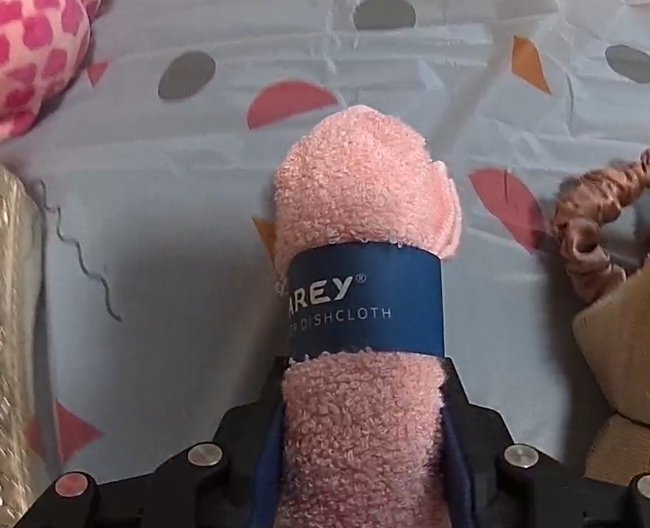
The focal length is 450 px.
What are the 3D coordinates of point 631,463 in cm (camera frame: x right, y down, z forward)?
(8.1, 5.5, 9.3)

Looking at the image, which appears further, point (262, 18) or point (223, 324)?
point (262, 18)

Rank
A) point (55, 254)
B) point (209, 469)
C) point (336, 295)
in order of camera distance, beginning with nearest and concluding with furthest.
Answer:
point (209, 469) < point (336, 295) < point (55, 254)

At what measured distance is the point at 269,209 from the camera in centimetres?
16.8

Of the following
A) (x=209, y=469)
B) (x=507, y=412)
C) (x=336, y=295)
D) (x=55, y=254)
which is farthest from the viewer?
(x=55, y=254)

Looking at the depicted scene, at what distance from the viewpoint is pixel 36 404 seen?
138 millimetres

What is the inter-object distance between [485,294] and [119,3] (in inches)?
11.23

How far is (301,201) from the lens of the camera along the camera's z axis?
101mm

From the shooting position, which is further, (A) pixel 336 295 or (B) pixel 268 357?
(B) pixel 268 357

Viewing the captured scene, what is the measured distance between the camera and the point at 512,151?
166mm

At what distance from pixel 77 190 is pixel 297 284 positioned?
14.0cm

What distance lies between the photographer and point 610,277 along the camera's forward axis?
129 mm

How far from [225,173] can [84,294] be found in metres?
0.076

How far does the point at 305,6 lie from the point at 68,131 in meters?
0.139

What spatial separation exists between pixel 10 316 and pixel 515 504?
161 mm

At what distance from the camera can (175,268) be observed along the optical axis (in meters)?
0.164

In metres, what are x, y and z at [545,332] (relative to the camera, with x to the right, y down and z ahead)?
(0.076, 0.024, 0.143)

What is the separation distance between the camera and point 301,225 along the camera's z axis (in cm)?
10.0

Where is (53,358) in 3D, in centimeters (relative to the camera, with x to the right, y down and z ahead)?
(-10.8, 3.8, 15.3)

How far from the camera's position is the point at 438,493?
82 mm

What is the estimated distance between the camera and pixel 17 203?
0.151 meters

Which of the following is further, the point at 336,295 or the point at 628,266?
the point at 628,266
